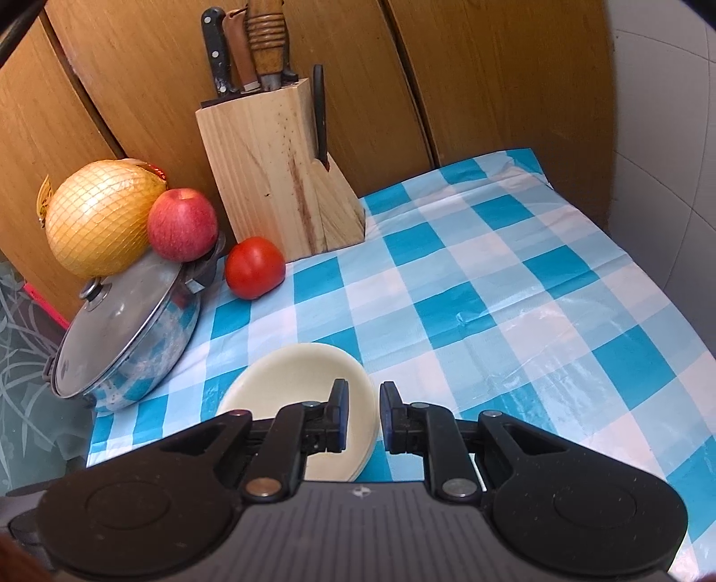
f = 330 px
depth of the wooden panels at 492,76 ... 34.0cm
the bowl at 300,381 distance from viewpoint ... 22.7cm
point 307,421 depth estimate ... 9.5cm
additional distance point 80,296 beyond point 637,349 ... 11.7cm
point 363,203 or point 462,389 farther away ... Point 363,203
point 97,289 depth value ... 31.5cm
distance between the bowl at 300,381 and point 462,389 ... 11.5cm
